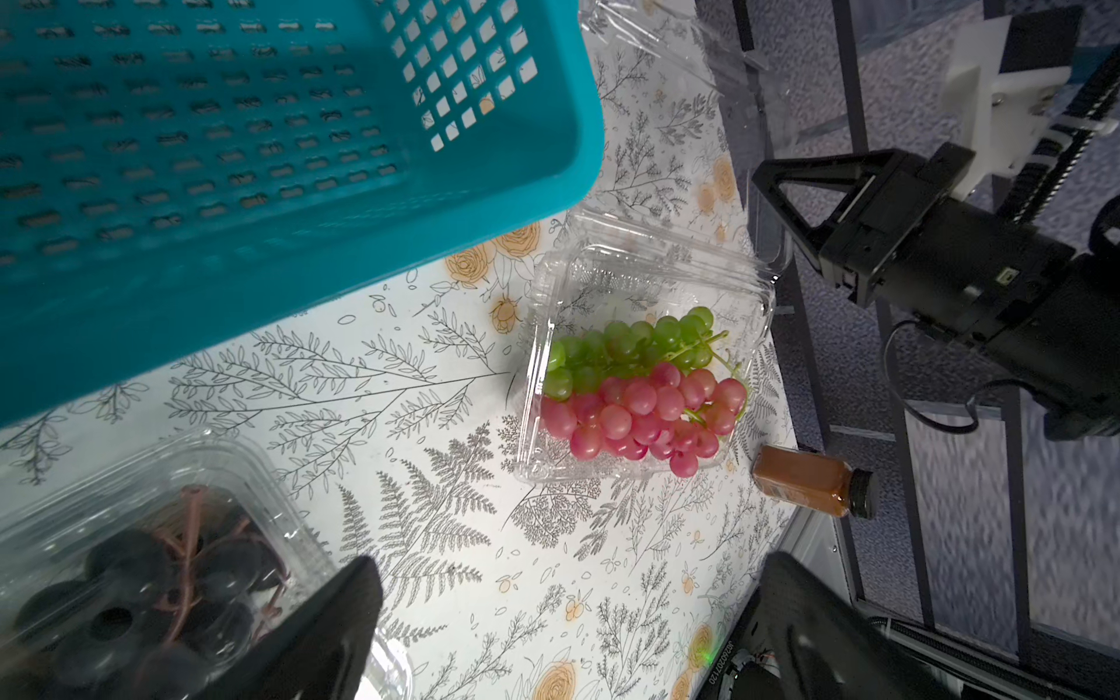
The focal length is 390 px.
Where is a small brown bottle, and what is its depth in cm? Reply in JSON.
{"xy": [812, 481], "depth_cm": 39.5}
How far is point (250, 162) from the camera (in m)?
0.171
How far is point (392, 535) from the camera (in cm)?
21.1
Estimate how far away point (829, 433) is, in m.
0.550
